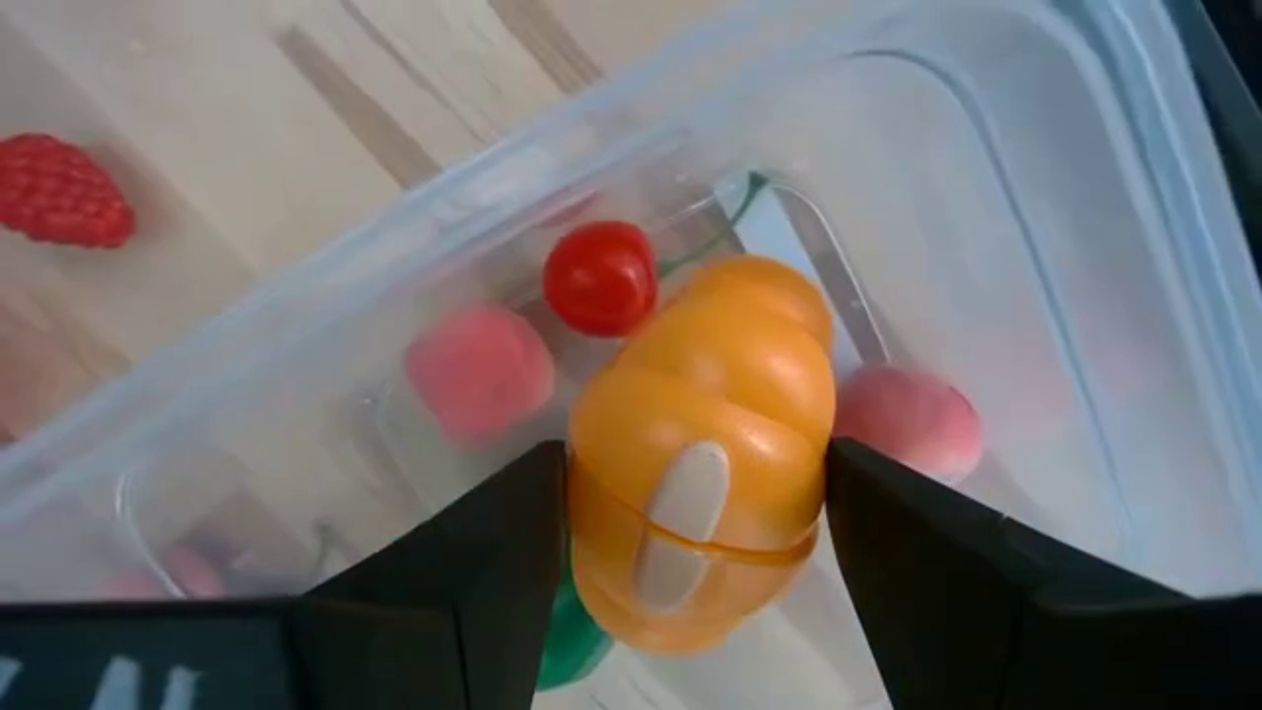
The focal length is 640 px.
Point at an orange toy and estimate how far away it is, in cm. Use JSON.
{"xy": [702, 413], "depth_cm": 8.9}
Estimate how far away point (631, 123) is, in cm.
14.7
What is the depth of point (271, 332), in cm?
16.6
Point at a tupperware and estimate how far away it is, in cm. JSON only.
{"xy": [975, 137], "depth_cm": 14.5}
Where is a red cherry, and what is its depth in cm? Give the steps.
Location: (598, 269)
Endpoints: (601, 223), (601, 336)
Size in pixels = 336 − 223 = 113 px
Actual size ≈ 2.4 cm
Distance from the camera = focal length × actual size / size in pixels = 640 × 2.4 / 113 = 13.6 cm
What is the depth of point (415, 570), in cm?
6.3
